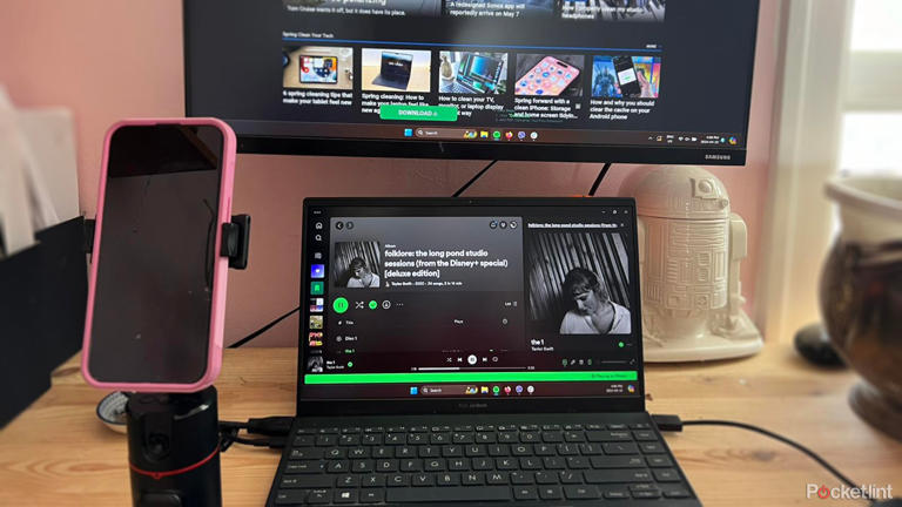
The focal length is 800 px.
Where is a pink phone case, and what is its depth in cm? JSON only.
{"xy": [217, 263], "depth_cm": 46.9}
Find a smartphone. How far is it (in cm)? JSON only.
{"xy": [159, 257], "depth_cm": 46.5}
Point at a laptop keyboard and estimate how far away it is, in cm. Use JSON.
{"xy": [479, 462], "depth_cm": 58.4}
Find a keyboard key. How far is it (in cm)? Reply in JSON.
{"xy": [449, 494], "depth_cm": 55.1}
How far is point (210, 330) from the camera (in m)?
0.46
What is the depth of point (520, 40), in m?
0.68
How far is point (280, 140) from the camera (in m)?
0.69
